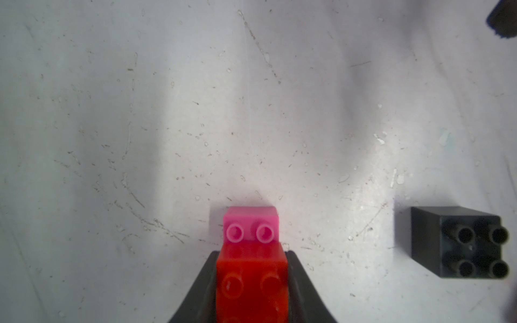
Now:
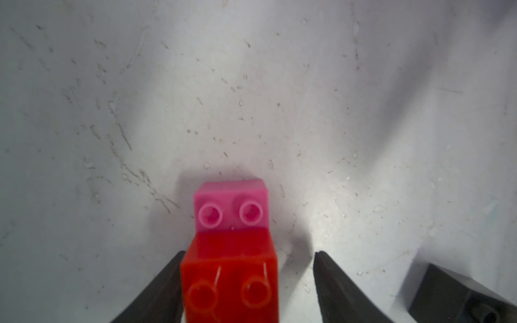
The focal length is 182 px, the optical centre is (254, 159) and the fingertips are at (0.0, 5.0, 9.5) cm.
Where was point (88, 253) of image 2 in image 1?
[137, 294]
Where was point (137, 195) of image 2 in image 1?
[157, 238]
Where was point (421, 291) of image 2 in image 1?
[414, 234]
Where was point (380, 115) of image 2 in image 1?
[311, 107]
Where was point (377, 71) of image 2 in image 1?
[295, 78]
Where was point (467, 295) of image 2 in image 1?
[440, 222]
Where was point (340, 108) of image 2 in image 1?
[278, 115]
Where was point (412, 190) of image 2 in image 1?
[365, 152]
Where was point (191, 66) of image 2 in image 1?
[165, 134]
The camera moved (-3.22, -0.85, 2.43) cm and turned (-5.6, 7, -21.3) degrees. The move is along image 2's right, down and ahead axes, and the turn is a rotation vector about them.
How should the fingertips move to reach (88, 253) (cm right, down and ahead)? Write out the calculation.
Match in image 1: (137, 294)
Lens distortion: small, but non-square pixels can throw off triangulation
Depth ≈ 9.5 cm
Right of the camera ≈ -8.7 cm
Down from the camera ≈ 4.6 cm
Offset = (right, down, depth) - fingertips = (-8.7, 4.6, 9.5) - (0.0, 5.0, 9.5) = (-8.7, -0.4, 0.0) cm
Is that point where the fingertips would close? no
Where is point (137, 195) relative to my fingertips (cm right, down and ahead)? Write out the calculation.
Match in image 1: (157, 238)
Lens distortion: small, but non-square pixels can throw off triangulation
Depth ≈ 9.3 cm
Right of the camera = (x - centre x) × depth / focal length = (137 - 254) × 9.3 / 182 = -6.0 cm
Down from the camera = (y - centre y) × depth / focal length = (195 - 159) × 9.3 / 182 = 1.8 cm
Offset = (right, down, depth) - fingertips = (-6.0, 1.8, 9.3) - (0.0, 5.0, 9.5) = (-6.0, -3.2, -0.2) cm
Is that point where the fingertips would close? no
